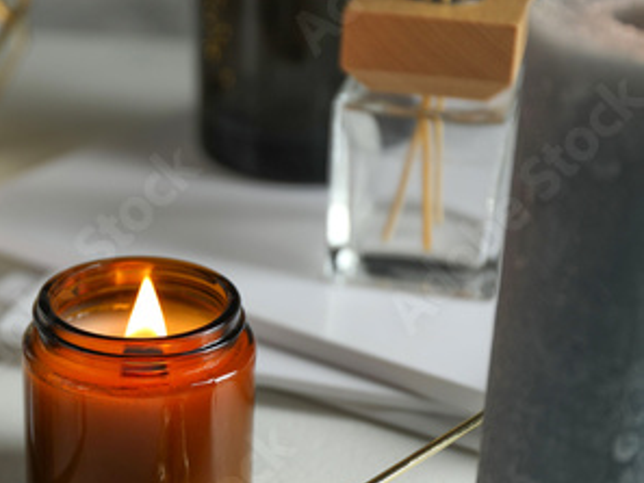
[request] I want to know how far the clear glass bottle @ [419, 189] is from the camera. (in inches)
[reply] 33.2
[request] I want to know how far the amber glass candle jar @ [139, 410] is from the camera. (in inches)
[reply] 25.9
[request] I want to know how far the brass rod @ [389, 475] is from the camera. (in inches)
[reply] 25.4
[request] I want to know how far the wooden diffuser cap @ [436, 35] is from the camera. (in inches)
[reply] 30.6
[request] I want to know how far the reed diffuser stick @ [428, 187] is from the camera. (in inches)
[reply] 32.9
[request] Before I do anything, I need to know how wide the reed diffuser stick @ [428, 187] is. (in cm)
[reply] 0.3
